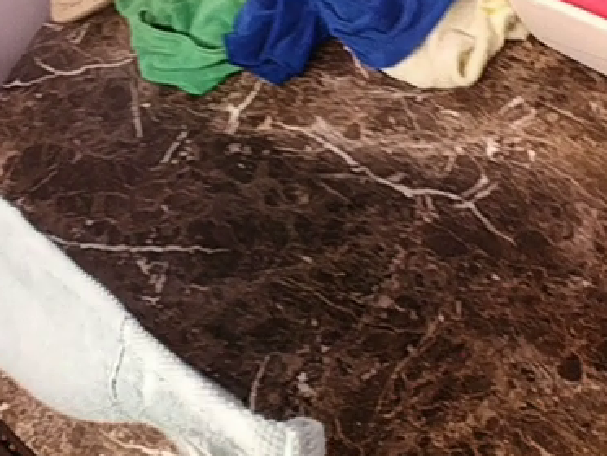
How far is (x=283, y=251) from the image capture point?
1.397 ft

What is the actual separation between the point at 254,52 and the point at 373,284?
0.237m

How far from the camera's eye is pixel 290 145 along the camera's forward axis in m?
0.467

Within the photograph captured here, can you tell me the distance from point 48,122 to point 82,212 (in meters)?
0.177

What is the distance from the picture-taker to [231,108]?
1.686 ft

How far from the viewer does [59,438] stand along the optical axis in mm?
433

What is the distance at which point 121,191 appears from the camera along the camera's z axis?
52.8 centimetres

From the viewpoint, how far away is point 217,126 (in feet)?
1.675

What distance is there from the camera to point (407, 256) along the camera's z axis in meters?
0.385

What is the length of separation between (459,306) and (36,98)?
60.6 centimetres

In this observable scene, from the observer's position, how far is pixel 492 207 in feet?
1.227

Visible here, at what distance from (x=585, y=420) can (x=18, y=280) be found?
312mm

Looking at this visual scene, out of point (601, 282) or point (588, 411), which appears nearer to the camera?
point (588, 411)

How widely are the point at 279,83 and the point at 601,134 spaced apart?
28.4cm

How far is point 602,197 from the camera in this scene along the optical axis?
1.125ft

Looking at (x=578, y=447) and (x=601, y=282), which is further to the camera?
(x=601, y=282)

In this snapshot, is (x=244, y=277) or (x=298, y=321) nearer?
(x=298, y=321)

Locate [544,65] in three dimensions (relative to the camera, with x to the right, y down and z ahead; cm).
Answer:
(19.2, -12.7, 40.2)

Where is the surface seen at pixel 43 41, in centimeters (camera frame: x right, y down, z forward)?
(-39.4, -27.8, 74.6)

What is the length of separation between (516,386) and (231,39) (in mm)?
362

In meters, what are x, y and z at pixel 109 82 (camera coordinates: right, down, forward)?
(-0.229, -0.171, 0.616)

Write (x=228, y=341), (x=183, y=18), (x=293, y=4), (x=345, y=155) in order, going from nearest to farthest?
1. (x=228, y=341)
2. (x=345, y=155)
3. (x=293, y=4)
4. (x=183, y=18)

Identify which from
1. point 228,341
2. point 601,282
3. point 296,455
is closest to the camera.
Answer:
point 296,455
